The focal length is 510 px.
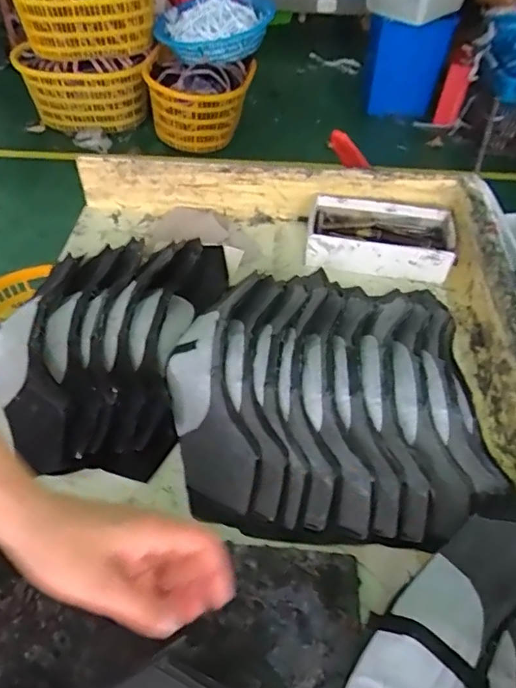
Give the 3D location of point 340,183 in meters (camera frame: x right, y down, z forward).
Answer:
(0.116, -0.227, 0.724)

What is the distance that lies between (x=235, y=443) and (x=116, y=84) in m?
2.252

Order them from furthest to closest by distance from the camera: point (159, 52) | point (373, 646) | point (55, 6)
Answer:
point (159, 52) > point (55, 6) > point (373, 646)

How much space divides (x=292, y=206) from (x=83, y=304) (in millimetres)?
332

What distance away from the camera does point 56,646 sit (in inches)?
14.74

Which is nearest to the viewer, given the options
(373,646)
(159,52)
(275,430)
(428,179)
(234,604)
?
(373,646)

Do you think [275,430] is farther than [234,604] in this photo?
Yes

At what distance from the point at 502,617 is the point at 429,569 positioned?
0.194ft

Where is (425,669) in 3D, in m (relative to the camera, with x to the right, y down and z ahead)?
(0.110, 0.214, 0.337)

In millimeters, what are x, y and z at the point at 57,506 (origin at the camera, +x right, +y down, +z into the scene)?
(-123, 100, 316)

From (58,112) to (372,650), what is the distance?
2587 millimetres

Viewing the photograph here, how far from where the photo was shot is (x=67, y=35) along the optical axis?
7.008ft

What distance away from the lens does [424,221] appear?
704mm

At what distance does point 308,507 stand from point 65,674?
0.718 feet

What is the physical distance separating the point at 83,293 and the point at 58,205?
152.6cm

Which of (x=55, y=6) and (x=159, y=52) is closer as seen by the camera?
(x=55, y=6)

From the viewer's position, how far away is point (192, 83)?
2.273 metres

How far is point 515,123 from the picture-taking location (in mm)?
2386

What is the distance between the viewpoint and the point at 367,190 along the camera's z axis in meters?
0.720

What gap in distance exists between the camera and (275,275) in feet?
2.187

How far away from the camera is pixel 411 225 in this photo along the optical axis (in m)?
0.708

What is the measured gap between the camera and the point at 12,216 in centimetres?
197.2
